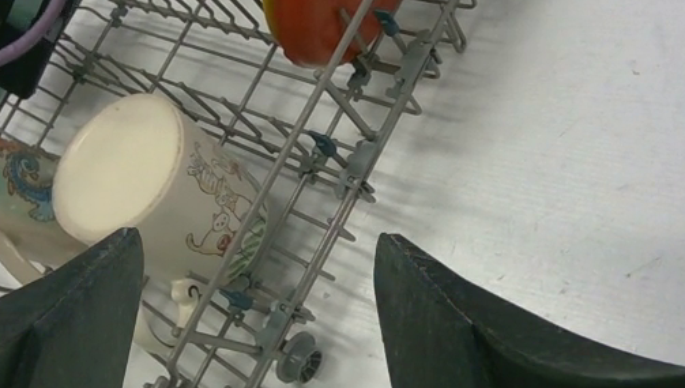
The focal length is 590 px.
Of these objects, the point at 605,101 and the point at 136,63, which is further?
the point at 136,63

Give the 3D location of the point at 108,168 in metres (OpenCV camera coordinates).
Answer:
(-0.142, -0.016, 0.344)

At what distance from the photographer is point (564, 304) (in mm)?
373

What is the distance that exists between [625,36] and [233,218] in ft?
0.950

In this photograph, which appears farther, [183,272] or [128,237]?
[183,272]

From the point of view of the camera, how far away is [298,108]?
48.4 cm

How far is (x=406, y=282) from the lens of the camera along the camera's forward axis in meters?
0.117

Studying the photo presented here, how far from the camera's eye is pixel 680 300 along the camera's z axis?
1.158 ft

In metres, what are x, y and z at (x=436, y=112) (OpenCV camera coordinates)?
(0.068, -0.061, 0.450)

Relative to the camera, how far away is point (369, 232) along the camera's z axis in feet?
1.431

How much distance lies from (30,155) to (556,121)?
1.203 feet

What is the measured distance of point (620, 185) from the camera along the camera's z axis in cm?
38.6

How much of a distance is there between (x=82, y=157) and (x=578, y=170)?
316 mm

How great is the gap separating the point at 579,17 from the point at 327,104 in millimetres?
192

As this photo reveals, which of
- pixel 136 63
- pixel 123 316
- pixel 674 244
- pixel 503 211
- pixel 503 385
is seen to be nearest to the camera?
pixel 503 385

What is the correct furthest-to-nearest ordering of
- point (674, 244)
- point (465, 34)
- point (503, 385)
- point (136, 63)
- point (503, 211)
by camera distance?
point (136, 63), point (465, 34), point (503, 211), point (674, 244), point (503, 385)

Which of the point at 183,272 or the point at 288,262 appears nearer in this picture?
the point at 183,272

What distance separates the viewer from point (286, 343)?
39.7 cm

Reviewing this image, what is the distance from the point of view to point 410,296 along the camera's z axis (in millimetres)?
114

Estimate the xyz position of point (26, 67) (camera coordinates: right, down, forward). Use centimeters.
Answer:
(-23.4, -9.4, 40.9)

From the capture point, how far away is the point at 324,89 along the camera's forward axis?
0.306 meters

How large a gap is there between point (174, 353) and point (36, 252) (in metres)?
0.199

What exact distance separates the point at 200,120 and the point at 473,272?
0.253m
